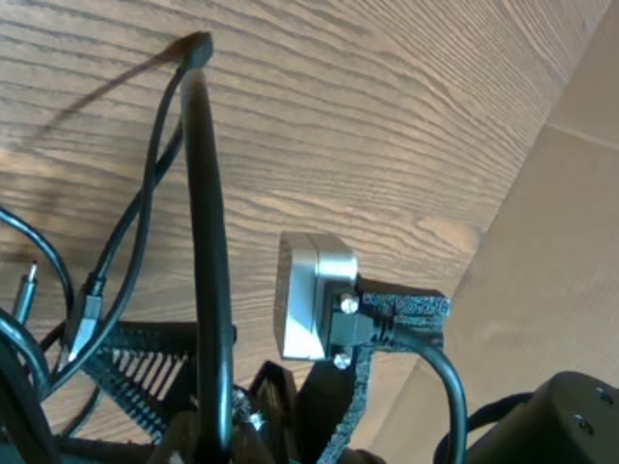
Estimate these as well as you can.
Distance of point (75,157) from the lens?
Approximately 24.8 cm.
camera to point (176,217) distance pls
It's about 32.0 cm away.
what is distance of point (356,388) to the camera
It's 19.2 cm away.
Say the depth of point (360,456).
22.2 cm.
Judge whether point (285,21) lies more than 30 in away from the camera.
no
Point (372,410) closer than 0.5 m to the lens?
no
